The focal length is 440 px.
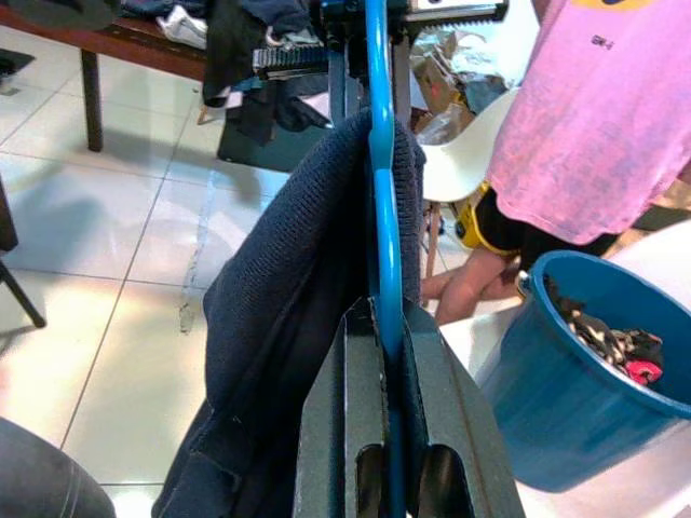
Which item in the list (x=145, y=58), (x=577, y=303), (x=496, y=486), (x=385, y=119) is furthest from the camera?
(x=145, y=58)

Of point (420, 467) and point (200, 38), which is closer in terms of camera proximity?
point (420, 467)

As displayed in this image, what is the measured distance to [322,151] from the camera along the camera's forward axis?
0.339 ft

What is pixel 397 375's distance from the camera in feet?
0.28

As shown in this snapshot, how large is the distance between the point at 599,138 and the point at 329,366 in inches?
30.16

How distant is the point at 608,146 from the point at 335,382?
0.77 metres

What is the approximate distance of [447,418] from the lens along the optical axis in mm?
68

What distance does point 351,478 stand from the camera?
62 millimetres

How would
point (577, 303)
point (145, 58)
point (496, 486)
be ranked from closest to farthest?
point (496, 486) < point (577, 303) < point (145, 58)

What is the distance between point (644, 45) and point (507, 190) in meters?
0.29

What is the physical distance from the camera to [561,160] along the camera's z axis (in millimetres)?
733

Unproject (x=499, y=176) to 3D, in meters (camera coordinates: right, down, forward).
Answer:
(0.291, -0.148, 0.823)

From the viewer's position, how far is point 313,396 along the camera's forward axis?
0.244ft

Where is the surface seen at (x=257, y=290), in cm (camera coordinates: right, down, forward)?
(-2.4, 1.0, 11.9)

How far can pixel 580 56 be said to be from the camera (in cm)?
68.4

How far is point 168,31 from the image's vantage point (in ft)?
2.61

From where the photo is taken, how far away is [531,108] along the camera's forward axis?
755 mm

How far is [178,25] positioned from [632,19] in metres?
0.74

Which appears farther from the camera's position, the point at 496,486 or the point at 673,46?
the point at 673,46

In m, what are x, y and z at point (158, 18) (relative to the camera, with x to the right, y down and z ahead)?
(-0.350, -0.439, 0.805)

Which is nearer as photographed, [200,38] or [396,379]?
[396,379]

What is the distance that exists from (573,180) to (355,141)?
0.75 metres

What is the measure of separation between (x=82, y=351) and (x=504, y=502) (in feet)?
4.46
